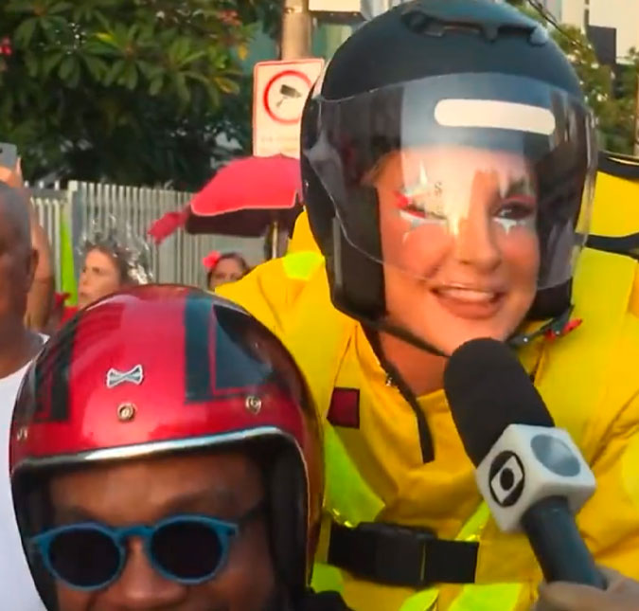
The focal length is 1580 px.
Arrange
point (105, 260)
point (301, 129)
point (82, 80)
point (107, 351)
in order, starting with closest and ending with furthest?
point (107, 351)
point (301, 129)
point (105, 260)
point (82, 80)

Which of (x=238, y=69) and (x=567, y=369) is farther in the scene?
(x=238, y=69)

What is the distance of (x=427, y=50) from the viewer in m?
2.43

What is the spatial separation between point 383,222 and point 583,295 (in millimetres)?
357

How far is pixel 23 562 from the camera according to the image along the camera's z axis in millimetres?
2727

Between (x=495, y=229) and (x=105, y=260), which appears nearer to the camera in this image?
(x=495, y=229)

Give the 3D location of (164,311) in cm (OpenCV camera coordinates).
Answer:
(-23, 1, 229)

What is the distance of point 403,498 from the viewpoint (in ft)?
8.02

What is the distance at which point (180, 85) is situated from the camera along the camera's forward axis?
972cm

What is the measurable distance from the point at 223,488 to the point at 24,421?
1.08 feet

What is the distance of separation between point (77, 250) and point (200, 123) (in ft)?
6.21

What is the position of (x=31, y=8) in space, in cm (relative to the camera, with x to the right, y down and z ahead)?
(-175, -181, 958)

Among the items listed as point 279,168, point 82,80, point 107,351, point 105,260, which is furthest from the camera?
point 82,80

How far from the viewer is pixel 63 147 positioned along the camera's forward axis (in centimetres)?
1093

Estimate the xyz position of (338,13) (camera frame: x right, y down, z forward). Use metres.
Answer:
(0.11, -1.68, 9.05)

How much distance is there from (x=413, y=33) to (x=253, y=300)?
1.88ft

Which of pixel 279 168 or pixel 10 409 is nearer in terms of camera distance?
pixel 10 409

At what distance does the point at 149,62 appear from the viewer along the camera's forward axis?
32.0 feet

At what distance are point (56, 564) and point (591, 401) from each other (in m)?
0.82

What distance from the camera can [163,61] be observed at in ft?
32.0

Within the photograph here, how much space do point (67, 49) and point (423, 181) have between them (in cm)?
767

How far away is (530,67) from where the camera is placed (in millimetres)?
2424

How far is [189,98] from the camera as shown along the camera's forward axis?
9.99m
